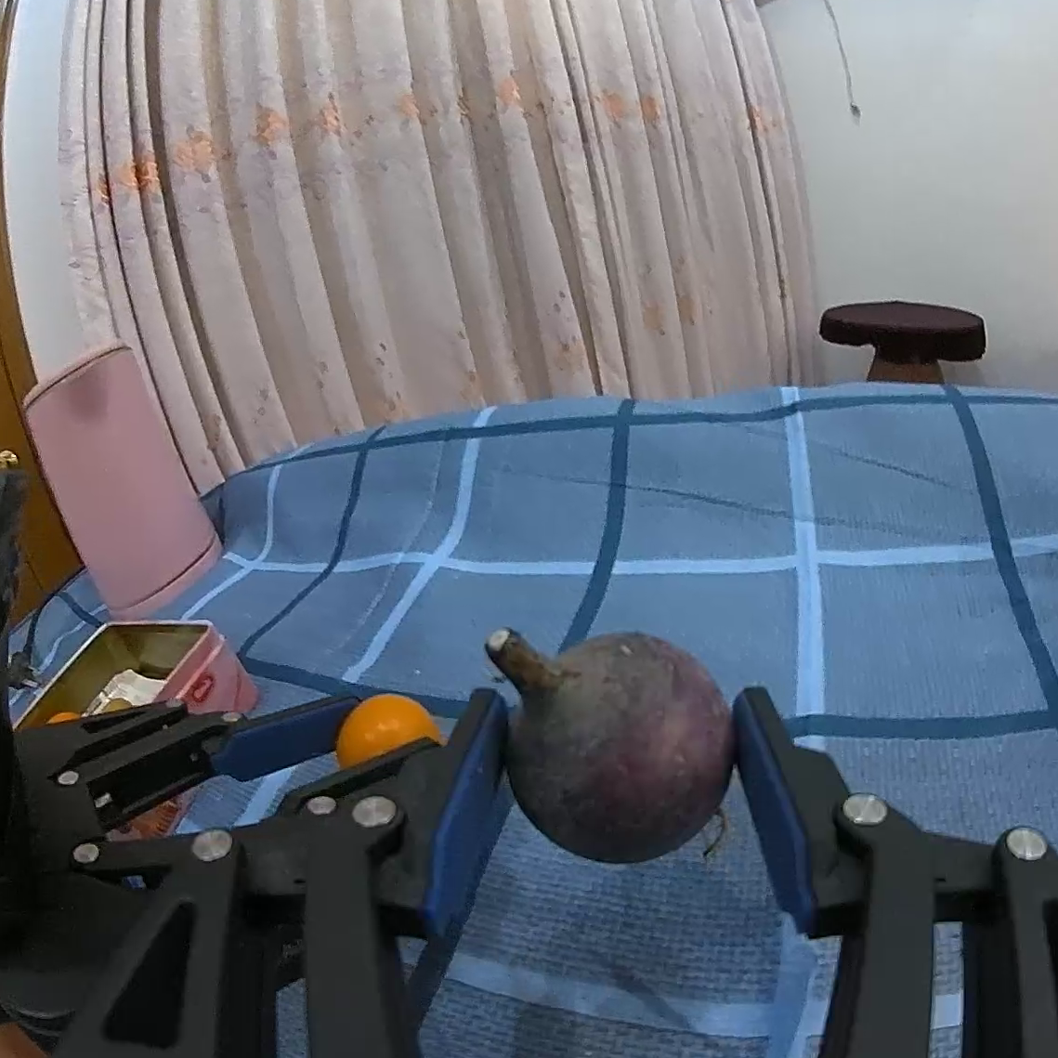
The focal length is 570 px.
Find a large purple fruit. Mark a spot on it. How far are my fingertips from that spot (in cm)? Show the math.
Where the fingertips would meet: at (619, 716), depth ≈ 12.9 cm
Large purple fruit: at (620, 759), depth ≈ 9.6 cm
Ahead = object depth - fingertip depth = 9.6 - 12.9 = -3.3 cm
Right of the fingertips ≈ 0.0 cm
Down from the fingertips ≈ -0.1 cm
Straight-line distance = sqrt(ahead^2 + right^2 + down^2) = sqrt((-3.3)^2 + 0.0^2 + (-0.1)^2) = 3.3 cm
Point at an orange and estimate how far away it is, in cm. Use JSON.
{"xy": [387, 721], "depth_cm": 16.2}
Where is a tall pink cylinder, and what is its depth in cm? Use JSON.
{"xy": [145, 537], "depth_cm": 35.9}
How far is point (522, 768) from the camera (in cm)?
10.5
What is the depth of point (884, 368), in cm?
174.9
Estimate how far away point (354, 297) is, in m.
1.018
